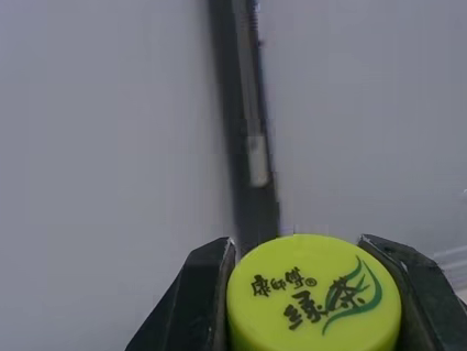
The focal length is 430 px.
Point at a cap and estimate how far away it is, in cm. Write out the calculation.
Location: (313, 305)
Opposite edges: (230, 334), (397, 334)
Apparent size = 397 - 230 = 167 px
Real size: about 2.7 cm
Depth = focal length * real size / apparent size = 430 * 2.7 / 167 = 7.0 cm
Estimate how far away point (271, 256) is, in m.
0.082
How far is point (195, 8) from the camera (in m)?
0.557
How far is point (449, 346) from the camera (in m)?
0.063
